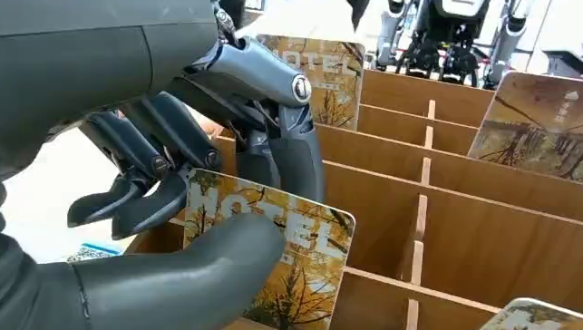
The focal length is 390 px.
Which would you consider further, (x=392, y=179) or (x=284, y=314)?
(x=392, y=179)

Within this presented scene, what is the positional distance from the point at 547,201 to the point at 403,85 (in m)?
0.10

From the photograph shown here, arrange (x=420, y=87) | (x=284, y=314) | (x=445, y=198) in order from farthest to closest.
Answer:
1. (x=420, y=87)
2. (x=445, y=198)
3. (x=284, y=314)

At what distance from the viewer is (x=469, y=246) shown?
175mm

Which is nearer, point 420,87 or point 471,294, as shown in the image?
point 471,294

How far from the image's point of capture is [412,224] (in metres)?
0.18

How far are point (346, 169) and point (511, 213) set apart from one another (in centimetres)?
7.2

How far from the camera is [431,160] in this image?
0.629 ft

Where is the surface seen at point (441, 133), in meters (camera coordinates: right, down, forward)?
(0.080, -0.017, 0.211)

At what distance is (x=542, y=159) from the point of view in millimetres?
184

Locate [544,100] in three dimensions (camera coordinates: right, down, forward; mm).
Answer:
(108, -28, 170)

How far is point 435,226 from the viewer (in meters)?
0.18

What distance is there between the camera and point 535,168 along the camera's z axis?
0.19m

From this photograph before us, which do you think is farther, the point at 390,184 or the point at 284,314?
the point at 390,184

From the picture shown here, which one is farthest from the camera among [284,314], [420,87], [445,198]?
[420,87]

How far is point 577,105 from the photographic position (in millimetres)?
167

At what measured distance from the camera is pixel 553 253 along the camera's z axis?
0.17 m

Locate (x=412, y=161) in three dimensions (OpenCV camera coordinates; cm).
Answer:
(6.0, -0.1, 19.5)

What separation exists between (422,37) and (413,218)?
5.504 feet

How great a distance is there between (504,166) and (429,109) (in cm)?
6.1

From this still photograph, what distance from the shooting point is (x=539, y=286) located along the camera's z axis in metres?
0.17

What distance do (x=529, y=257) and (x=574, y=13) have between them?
14.513 ft

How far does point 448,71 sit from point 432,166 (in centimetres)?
165.2
